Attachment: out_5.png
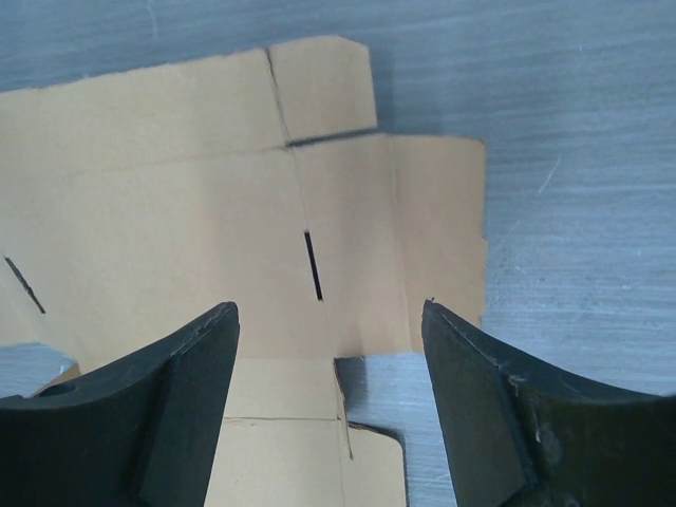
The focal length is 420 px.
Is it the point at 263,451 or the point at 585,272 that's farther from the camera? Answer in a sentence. Of the point at 263,451 and the point at 585,272, the one sitting further away is the point at 263,451.
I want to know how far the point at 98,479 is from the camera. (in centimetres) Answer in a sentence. The point at 98,479 is at a depth of 6.6 cm.
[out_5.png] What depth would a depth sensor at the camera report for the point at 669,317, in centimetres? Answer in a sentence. The camera is separated from the point at 669,317 by 29.4 cm.
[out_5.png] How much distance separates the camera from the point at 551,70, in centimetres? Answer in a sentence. The distance from the camera to the point at 551,70 comes out to 29.0 cm.
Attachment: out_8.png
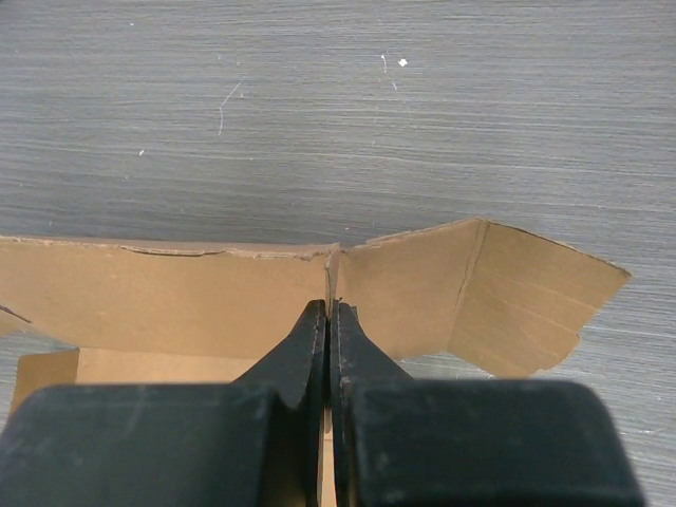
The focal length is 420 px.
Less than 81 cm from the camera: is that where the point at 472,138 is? yes
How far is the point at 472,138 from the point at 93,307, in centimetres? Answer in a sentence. The real-world distance between the point at 472,138 and the point at 93,307 is approximately 32.4 cm.
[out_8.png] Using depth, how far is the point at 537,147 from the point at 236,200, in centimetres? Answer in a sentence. The straight-line distance between the point at 537,147 and the point at 236,200 is 26.5 cm.
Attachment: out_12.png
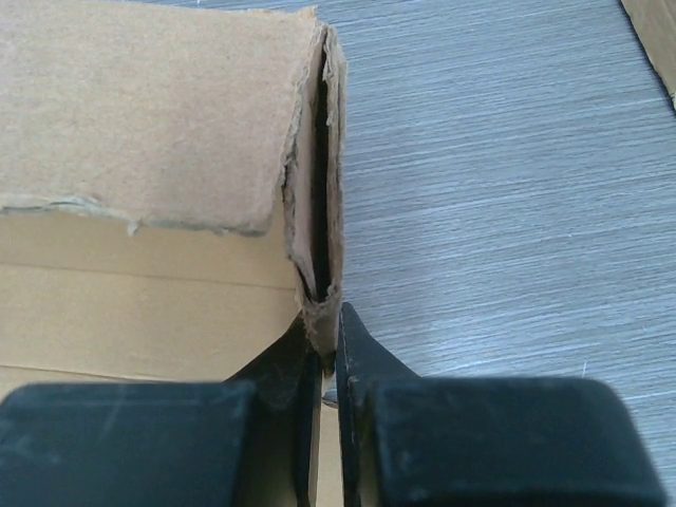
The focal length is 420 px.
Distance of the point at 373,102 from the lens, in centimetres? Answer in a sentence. The point at 373,102 lies at roughly 27.3 cm from the camera.
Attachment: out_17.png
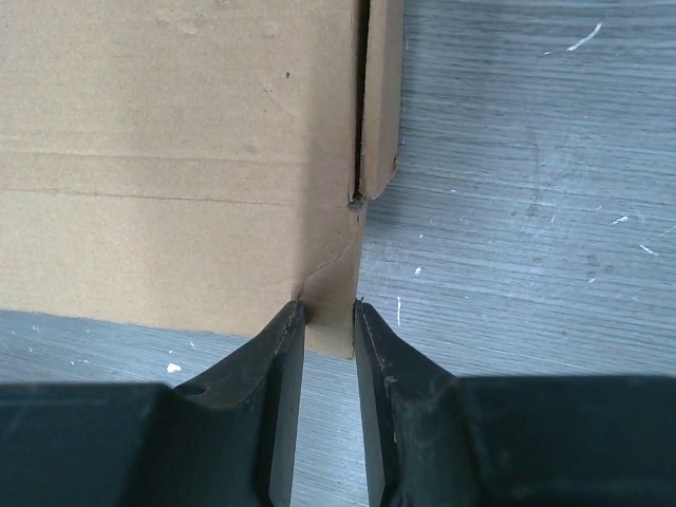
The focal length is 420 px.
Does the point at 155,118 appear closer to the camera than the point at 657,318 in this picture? yes
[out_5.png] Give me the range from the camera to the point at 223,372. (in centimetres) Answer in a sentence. The point at 223,372 lies at roughly 13.2 cm from the camera.
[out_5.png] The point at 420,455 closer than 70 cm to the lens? yes
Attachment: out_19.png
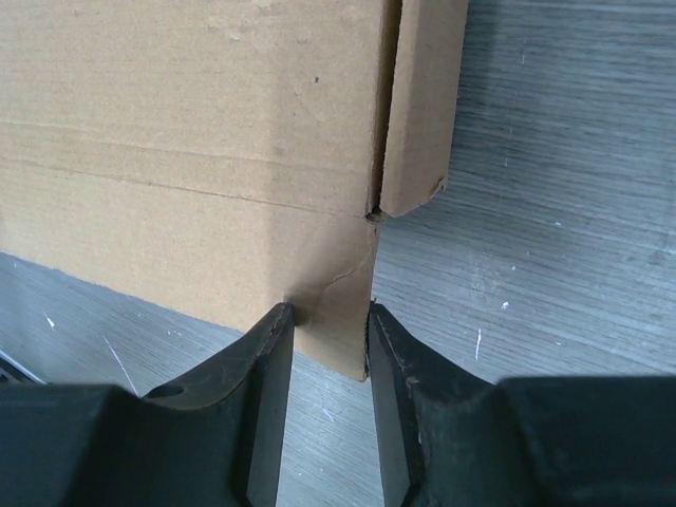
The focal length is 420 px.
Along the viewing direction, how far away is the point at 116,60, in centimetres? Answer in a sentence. The distance between the lens and the point at 116,60 is 14.8 cm.
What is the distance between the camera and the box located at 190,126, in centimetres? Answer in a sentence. The photo places the box located at 190,126 at a depth of 14.0 cm.
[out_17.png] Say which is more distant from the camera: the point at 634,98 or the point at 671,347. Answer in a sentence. Comparing the point at 671,347 and the point at 634,98, the more distant object is the point at 671,347.
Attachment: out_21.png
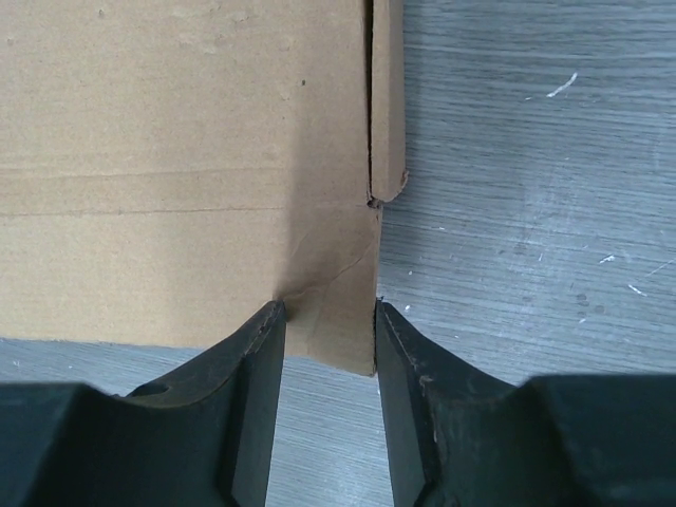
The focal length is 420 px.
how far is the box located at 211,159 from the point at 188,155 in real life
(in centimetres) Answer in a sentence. From the point at 188,155 to the box located at 211,159 it is 0.9 cm.
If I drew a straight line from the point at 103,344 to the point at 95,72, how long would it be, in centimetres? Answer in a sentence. A string stretched from the point at 103,344 to the point at 95,72 would measure 17.0 cm.
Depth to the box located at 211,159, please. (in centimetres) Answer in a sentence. In camera coordinates, the box located at 211,159 has a depth of 13.8 cm.
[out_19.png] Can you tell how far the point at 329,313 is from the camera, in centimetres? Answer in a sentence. The z-distance from the camera to the point at 329,313 is 14.0 cm.
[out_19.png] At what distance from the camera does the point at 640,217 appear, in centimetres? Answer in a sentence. The distance from the camera to the point at 640,217 is 14.6 cm.
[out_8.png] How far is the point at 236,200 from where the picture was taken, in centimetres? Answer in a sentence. The distance from the camera to the point at 236,200 is 37.6 cm.
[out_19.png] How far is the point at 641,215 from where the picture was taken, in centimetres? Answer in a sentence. From the lens, the point at 641,215 is about 14.6 cm away.
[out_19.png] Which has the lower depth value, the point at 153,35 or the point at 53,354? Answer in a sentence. Comparing the point at 153,35 with the point at 53,354, the nearer to the camera is the point at 153,35.
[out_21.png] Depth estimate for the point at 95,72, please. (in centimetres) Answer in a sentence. The photo places the point at 95,72 at a depth of 14.4 cm.
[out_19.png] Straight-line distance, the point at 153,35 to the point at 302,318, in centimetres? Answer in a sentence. The distance separating the point at 153,35 and the point at 302,318 is roughly 10.8 cm.
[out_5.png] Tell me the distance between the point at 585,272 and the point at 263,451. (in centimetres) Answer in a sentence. In the real scene, the point at 585,272 and the point at 263,451 are separated by 31.4 cm, point to point.
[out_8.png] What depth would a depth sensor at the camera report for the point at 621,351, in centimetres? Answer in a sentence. Measured from the camera, the point at 621,351 is 31.3 cm away.
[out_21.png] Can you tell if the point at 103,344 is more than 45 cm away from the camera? no
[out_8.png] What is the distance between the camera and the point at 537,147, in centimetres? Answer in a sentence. The distance between the lens and the point at 537,147 is 34.8 cm.
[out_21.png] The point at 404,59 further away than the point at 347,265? yes
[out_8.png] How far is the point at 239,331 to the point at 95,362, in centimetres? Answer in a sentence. The estimated distance from the point at 95,362 to the point at 239,331 is 16.8 cm.
